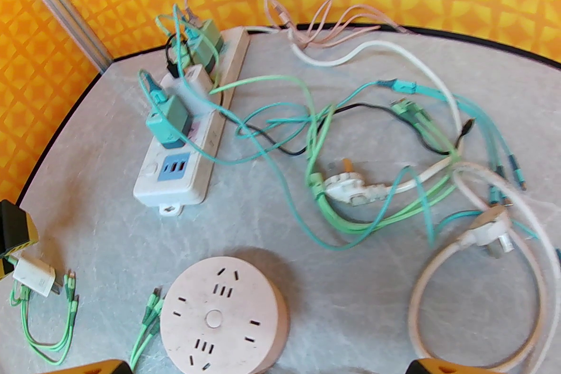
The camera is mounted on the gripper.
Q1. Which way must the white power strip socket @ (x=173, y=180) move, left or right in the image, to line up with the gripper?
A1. Right.

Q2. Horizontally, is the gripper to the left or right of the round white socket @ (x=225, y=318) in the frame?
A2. Right.

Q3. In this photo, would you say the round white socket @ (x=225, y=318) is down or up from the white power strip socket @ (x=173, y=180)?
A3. Down.

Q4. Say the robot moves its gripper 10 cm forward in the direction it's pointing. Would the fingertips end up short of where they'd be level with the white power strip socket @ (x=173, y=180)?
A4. Yes.

